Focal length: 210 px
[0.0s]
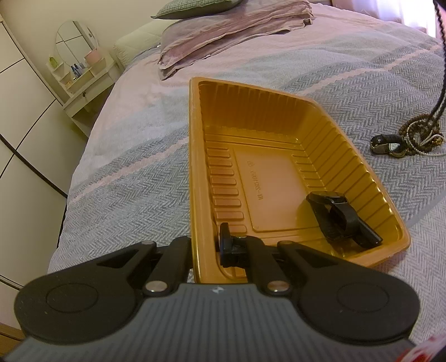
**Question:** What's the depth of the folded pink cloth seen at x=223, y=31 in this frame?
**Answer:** 0.684 m

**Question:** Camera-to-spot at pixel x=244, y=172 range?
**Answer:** 0.239 m

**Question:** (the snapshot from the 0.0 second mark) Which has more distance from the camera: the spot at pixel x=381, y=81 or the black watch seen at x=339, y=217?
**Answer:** The spot at pixel x=381, y=81

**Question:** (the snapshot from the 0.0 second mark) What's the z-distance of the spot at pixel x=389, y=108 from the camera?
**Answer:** 0.264 m

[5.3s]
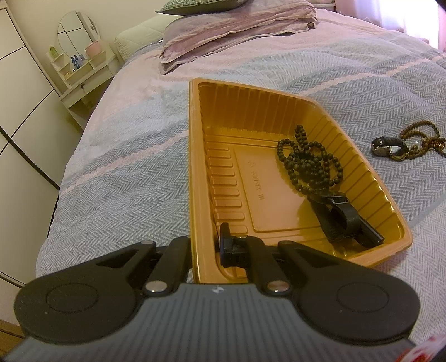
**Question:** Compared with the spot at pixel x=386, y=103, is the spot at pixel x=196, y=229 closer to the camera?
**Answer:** Yes

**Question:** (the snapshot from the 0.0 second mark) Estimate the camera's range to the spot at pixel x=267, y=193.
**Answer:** 0.225 m

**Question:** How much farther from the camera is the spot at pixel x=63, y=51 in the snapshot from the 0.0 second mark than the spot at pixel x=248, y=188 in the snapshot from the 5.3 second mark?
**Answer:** 1.199 m

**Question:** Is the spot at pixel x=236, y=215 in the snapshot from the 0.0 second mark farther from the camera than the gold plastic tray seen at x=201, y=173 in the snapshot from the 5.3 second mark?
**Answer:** Yes

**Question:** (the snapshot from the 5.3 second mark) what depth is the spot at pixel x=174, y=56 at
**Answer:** 0.703 m

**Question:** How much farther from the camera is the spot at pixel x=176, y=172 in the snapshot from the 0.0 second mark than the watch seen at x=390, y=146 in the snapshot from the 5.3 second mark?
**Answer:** 0.154 m

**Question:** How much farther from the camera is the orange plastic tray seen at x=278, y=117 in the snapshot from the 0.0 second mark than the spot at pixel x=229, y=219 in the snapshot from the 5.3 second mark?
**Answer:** 0.089 m

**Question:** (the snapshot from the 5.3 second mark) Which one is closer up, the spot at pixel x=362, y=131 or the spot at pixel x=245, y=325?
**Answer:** The spot at pixel x=245, y=325

